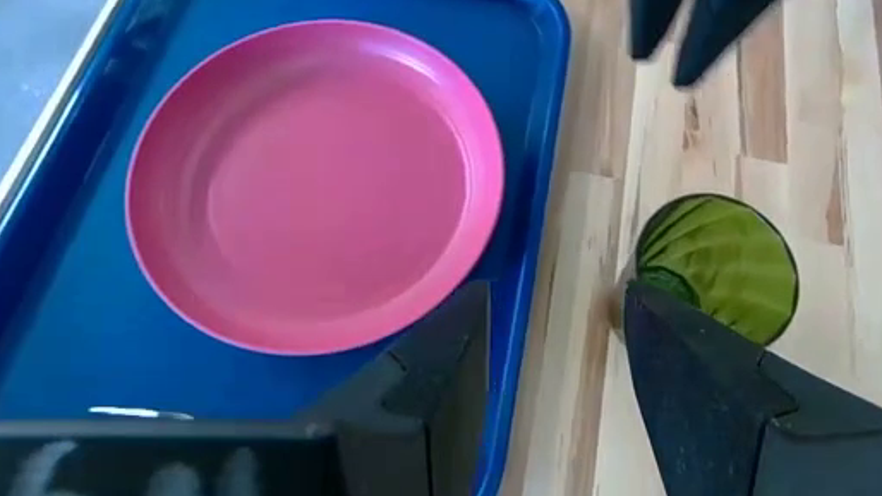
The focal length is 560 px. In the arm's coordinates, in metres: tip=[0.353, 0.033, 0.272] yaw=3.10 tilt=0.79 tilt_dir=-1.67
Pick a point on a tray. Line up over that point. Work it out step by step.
Tray: at (76, 344)
Where the gripper would land: (510, 419)
Error right in the picture ≈ -0.286 m
Error up in the picture ≈ 0.045 m
Picture right, in the arm's axes = (cos(yaw), sin(yaw)) = (cos(3.10), sin(3.10)) = (-0.999, 0.042)
Picture up, in the arm's axes = (-sin(yaw), cos(yaw)) = (-0.042, -0.999)
Move = error right × picture right + error up × picture up = -0.286 × (-0.999, 0.042) + 0.045 × (-0.042, -0.999) = (0.284, -0.057) m
Goal = tip + move = (0.353, 0.033) + (0.284, -0.057) = (0.637, -0.024) m
Length of the move = √(0.284² + (-0.057)²) = 0.290 m
Lined up already (within 0.02 m)? 0.290 ≥ 0.02, so no
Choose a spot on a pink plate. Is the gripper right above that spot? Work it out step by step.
Pink plate: at (313, 199)
Where the gripper would land: (510, 419)
Error right in the picture ≈ -0.143 m
Error up in the picture ≈ 0.149 m
Picture right, in the arm's axes = (cos(yaw), sin(yaw)) = (cos(3.10), sin(3.10)) = (-0.999, 0.042)
Picture up, in the arm's axes = (-sin(yaw), cos(yaw)) = (-0.042, -0.999)
Move = error right × picture right + error up × picture up = -0.143 × (-0.999, 0.042) + 0.149 × (-0.042, -0.999) = (0.137, -0.155) m
Goal = tip + move = (0.353, 0.033) + (0.137, -0.155) = (0.490, -0.122) m
Length of the move = √(0.137² + (-0.155)²) = 0.207 m
Lined up (within 0.02 m)? 0.207 ≥ 0.02, so no
